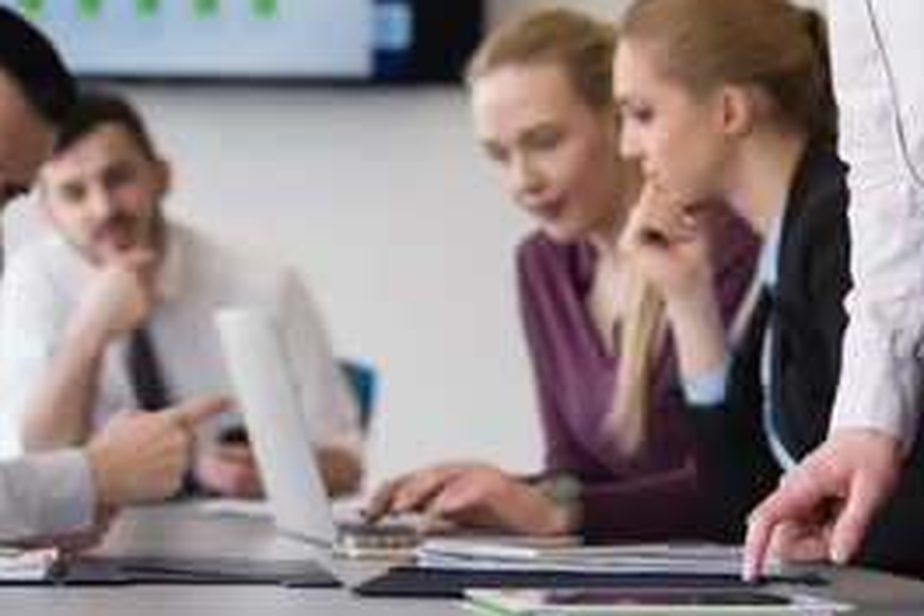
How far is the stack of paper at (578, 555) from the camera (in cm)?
216.6
